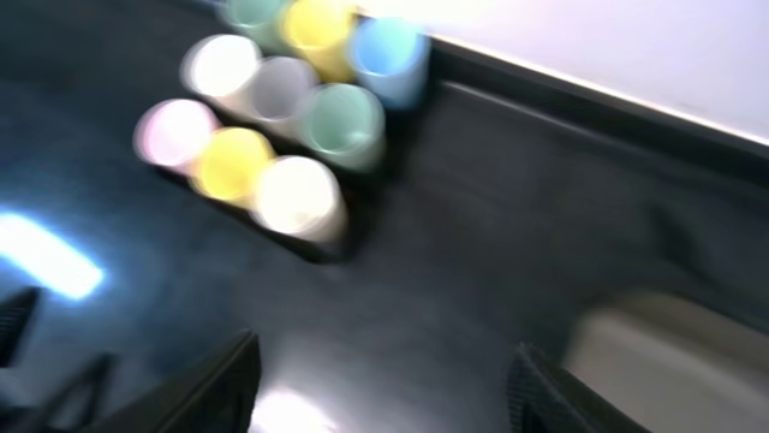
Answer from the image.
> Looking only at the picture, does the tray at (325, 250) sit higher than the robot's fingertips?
yes
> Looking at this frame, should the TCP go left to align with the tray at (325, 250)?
yes
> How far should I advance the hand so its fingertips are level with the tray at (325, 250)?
approximately 283 mm
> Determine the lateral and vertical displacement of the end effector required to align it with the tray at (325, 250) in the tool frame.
left by 67 mm, down by 151 mm
